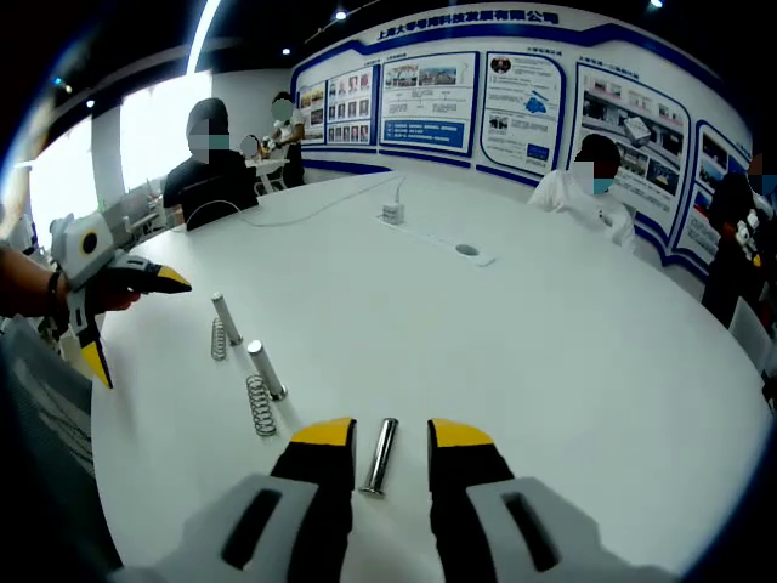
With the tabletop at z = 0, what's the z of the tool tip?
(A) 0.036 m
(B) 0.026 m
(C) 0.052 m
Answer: (C)
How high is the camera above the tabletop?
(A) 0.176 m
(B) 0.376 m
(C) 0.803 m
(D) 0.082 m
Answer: (A)
